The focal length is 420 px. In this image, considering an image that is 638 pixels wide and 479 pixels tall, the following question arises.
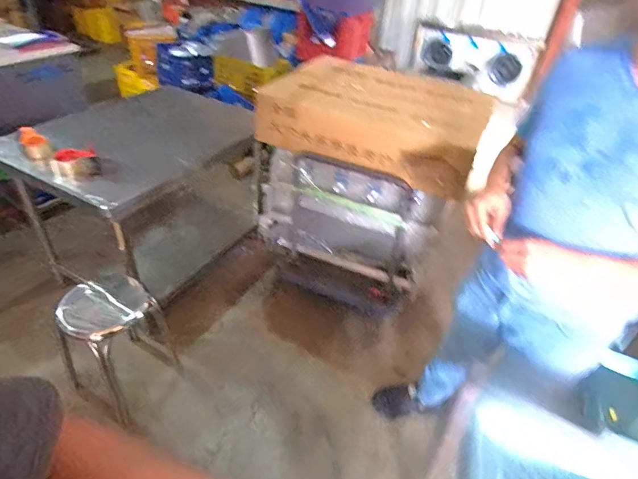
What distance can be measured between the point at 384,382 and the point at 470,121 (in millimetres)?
1081

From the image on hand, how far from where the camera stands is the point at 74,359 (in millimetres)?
1710

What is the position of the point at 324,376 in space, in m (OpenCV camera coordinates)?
(0.022, 0.566, 1.741)

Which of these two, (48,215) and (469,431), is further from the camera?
(48,215)

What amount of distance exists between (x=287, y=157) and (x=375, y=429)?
113.5 centimetres

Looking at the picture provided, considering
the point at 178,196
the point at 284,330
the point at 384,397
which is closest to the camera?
the point at 384,397

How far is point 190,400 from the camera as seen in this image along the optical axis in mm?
1652

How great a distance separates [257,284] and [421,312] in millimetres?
806

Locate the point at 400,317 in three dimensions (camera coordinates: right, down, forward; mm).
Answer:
(345, 333, 1790)

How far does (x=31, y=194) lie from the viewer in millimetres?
2163

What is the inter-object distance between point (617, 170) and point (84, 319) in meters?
1.531

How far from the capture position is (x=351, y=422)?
161.7 centimetres

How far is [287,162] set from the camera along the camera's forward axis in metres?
1.807

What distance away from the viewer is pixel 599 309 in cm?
90.8

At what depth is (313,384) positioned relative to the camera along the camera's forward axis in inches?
67.64

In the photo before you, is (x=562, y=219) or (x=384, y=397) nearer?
(x=562, y=219)

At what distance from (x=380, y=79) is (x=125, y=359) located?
169.6 cm

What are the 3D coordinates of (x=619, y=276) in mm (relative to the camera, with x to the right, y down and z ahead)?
(603, 75, 845)

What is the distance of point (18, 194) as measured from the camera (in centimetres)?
213.6

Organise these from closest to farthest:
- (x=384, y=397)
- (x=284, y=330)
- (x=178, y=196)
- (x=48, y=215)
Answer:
(x=384, y=397), (x=284, y=330), (x=178, y=196), (x=48, y=215)

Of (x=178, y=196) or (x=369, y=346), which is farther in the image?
(x=178, y=196)

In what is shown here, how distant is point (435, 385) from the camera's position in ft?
5.191

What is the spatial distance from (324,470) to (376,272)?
0.878 meters
